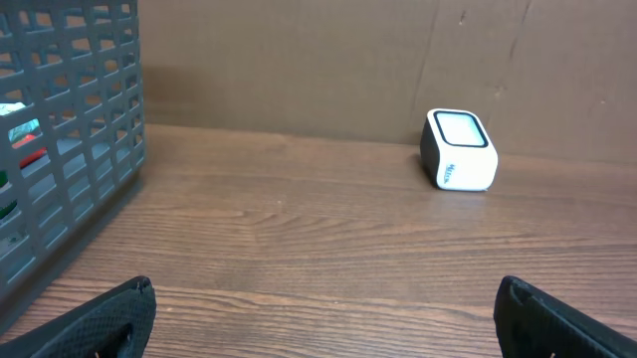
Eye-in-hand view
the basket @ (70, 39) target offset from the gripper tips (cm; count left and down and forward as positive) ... [19, -6, 20]
